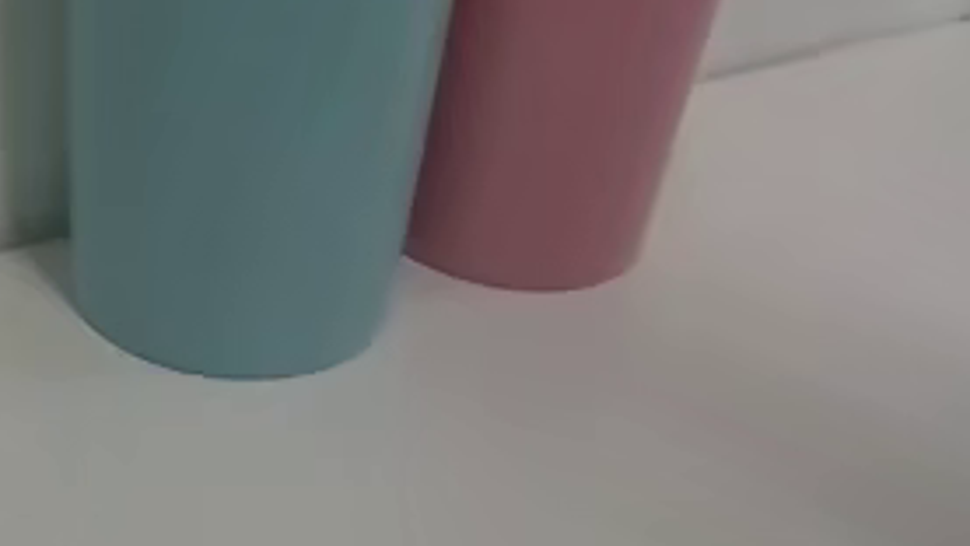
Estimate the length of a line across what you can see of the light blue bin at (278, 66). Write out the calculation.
Physical span ≈ 14.6 cm
Edge pixels: (70, 21), (429, 99)
Span in pixels = √((429 − 70)² + (99 − 21)²) = 367 px
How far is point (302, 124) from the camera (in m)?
0.529
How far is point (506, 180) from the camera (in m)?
0.648
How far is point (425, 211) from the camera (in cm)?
67.4
